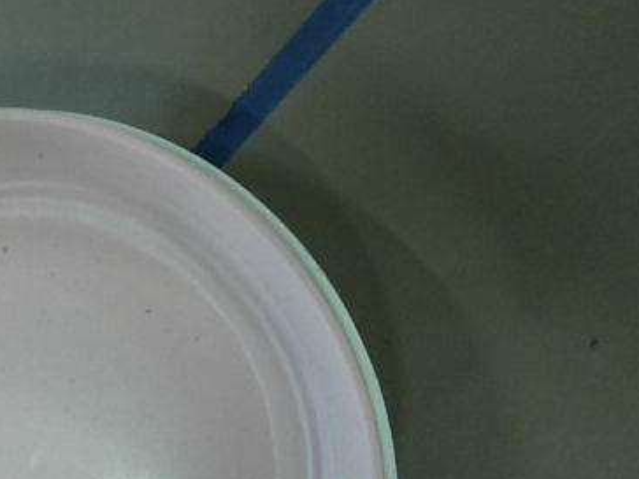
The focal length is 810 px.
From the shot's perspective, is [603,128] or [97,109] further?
[97,109]

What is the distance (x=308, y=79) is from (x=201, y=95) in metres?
0.031

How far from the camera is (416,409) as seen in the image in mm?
226

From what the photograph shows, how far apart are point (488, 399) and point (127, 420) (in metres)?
0.103

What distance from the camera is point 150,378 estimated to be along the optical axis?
23.2cm

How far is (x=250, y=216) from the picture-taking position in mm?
214

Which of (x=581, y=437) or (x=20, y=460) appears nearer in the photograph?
(x=581, y=437)

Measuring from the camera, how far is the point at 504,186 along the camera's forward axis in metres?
0.220

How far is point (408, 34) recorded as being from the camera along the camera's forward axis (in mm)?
222

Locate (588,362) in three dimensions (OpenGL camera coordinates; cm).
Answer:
(7.0, -3.2, -21.8)

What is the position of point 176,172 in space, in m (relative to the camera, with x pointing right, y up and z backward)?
(-0.038, 0.018, -0.214)

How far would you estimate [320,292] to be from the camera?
213mm

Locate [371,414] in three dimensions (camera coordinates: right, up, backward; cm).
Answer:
(1.3, -4.6, -21.2)

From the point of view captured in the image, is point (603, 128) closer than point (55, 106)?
Yes

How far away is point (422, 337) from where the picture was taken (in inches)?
8.84

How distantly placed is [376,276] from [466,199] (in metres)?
0.032

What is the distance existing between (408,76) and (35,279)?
122mm

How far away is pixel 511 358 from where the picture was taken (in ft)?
0.725

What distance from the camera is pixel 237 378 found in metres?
0.227

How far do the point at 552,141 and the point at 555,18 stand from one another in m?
0.031

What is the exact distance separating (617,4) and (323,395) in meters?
0.125
